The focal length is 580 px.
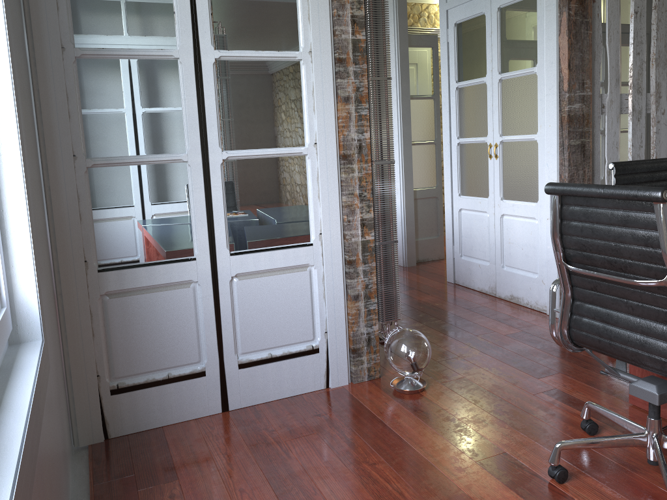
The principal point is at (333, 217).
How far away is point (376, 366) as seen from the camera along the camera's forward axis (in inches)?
115

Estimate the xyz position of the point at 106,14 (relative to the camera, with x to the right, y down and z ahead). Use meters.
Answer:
(-0.90, -0.81, 2.30)

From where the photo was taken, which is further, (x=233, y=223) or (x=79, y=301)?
(x=233, y=223)

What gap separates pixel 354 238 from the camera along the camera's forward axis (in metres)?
2.79

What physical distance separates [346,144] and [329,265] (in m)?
0.58

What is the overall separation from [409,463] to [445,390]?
25.8 inches

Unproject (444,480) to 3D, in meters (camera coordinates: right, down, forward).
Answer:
(0.39, 0.92, 2.01)

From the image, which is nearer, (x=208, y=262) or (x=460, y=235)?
(x=208, y=262)

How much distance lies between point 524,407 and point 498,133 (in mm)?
2140

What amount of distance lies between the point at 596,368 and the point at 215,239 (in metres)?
2.00

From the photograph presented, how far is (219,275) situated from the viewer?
2.57m

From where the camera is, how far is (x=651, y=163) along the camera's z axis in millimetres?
3027

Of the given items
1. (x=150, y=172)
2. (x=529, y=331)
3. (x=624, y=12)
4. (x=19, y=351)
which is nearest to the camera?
(x=19, y=351)

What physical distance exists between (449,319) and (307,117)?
1.84 metres

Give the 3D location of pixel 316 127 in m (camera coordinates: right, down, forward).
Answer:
(-0.08, -0.42, 2.68)

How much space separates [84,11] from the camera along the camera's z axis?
2.27 m

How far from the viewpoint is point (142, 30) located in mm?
2359

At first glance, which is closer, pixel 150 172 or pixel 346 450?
pixel 346 450

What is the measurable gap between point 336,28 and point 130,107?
0.99 meters

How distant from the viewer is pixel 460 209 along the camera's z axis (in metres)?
4.59

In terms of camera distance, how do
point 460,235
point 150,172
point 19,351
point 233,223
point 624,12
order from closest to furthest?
point 19,351 → point 150,172 → point 233,223 → point 460,235 → point 624,12

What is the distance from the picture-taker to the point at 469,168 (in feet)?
14.6

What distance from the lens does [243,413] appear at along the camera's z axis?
2.62 meters
